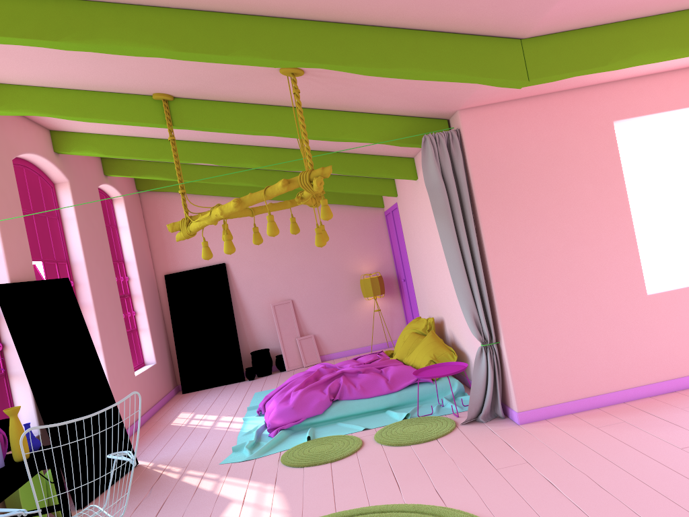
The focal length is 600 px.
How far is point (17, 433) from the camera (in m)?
4.271
